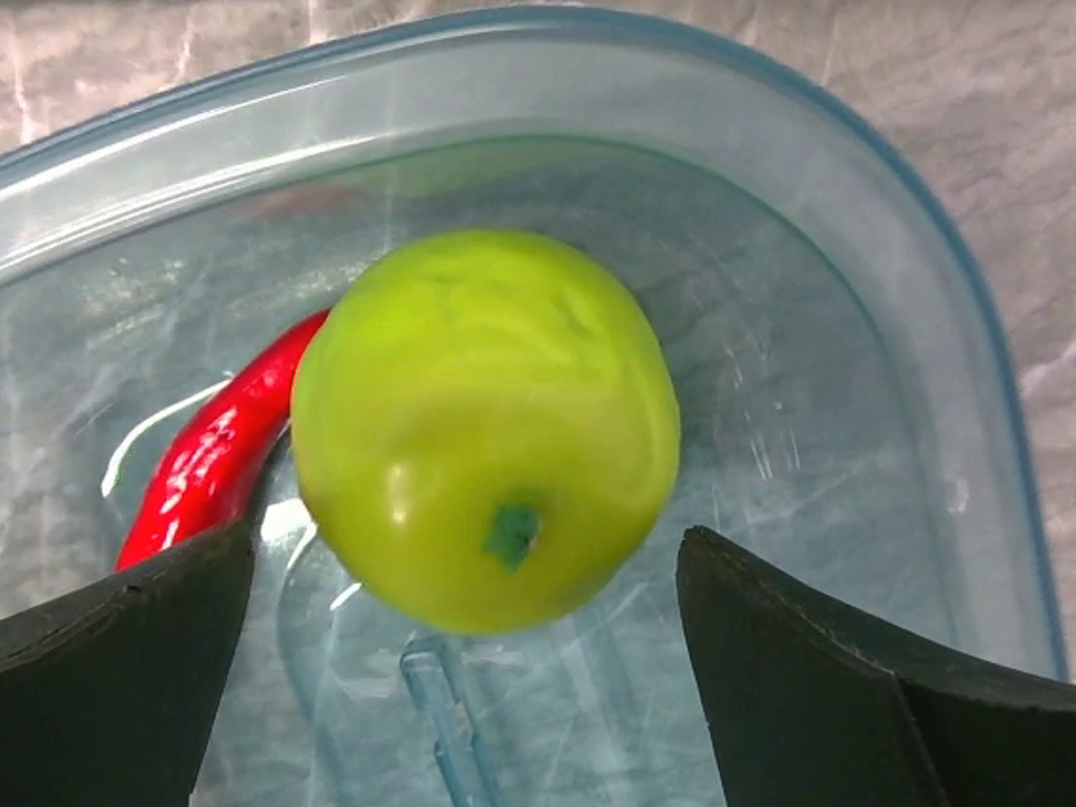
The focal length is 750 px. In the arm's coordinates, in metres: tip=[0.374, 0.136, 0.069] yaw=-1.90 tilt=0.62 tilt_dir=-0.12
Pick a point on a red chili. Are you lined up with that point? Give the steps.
Red chili: at (201, 482)
Spot straight below the gripper: (457, 543)
Offset right in the picture: about -0.069 m
Offset up in the picture: about 0.003 m
Picture right, in the arm's axes = (cos(yaw), sin(yaw)) = (cos(-1.90), sin(-1.90)) = (-0.323, -0.946)
Picture up, in the arm's axes = (-sin(yaw), cos(yaw)) = (0.946, -0.323)
Move = offset right * picture right + offset up * picture up = -0.069 * (-0.323, -0.946) + 0.003 * (0.946, -0.323) = (0.025, 0.064) m
Goal = tip + move = (0.374, 0.136) + (0.025, 0.064) = (0.399, 0.200) m
Length of the move = sqrt(0.025^2 + 0.064^2) = 0.069 m
Lined up (within 0.02 m)? 0.069 >= 0.02, so no
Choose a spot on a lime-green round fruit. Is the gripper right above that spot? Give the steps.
Lime-green round fruit: at (489, 417)
Spot straight below the gripper: (457, 543)
Offset right in the picture: about 0.009 m
Offset up in the picture: about 0.029 m
Picture right, in the arm's axes = (cos(yaw), sin(yaw)) = (cos(-1.90), sin(-1.90)) = (-0.323, -0.946)
Picture up, in the arm's axes = (-sin(yaw), cos(yaw)) = (0.946, -0.323)
Move = offset right * picture right + offset up * picture up = 0.009 * (-0.323, -0.946) + 0.029 * (0.946, -0.323) = (0.025, -0.018) m
Goal = tip + move = (0.374, 0.136) + (0.025, -0.018) = (0.399, 0.118) m
Length of the move = sqrt(0.025^2 + (-0.018)^2) = 0.031 m
Lined up (within 0.02 m)? 0.031 >= 0.02, so no
